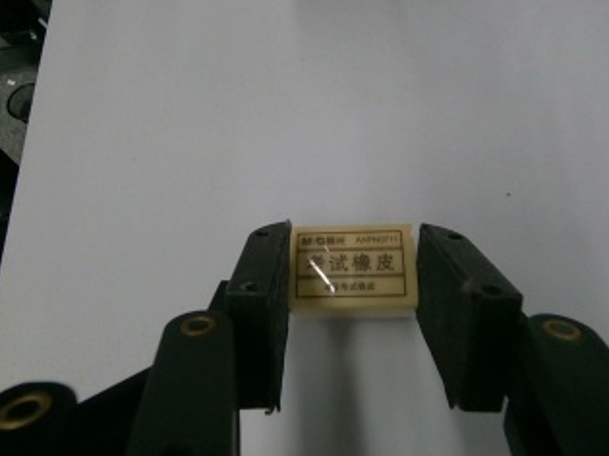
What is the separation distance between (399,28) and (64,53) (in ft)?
0.425

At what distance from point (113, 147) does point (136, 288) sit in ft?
0.173

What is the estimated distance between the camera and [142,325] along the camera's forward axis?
0.126 meters

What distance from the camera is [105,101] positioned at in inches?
6.12

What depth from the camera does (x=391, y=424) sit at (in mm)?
109

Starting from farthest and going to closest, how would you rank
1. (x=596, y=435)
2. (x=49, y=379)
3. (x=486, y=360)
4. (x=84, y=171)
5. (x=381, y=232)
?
(x=84, y=171)
(x=49, y=379)
(x=381, y=232)
(x=486, y=360)
(x=596, y=435)

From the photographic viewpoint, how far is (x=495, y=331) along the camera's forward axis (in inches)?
2.59

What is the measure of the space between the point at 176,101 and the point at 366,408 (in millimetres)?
119

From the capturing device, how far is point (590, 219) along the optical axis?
0.120 m

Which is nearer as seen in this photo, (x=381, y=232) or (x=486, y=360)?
(x=486, y=360)

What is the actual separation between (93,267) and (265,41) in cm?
9.9

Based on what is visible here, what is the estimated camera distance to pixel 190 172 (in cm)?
14.1

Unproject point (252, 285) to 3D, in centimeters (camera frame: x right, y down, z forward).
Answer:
(-0.9, 1.0, 7.1)

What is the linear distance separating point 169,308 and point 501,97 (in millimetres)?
125

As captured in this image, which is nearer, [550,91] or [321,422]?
[321,422]

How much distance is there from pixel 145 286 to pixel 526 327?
10.6cm

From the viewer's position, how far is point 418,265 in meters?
0.091

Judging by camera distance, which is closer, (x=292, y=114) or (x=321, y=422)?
(x=321, y=422)

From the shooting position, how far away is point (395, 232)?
0.093 metres

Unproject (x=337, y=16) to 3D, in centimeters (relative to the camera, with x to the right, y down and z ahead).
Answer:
(1.2, -7.9, 15.6)

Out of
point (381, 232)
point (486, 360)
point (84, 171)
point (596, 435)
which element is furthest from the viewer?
point (84, 171)

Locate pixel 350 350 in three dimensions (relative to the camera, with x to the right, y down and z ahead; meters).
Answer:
(0.013, 0.034, 0.116)

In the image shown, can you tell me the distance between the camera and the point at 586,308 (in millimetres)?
112
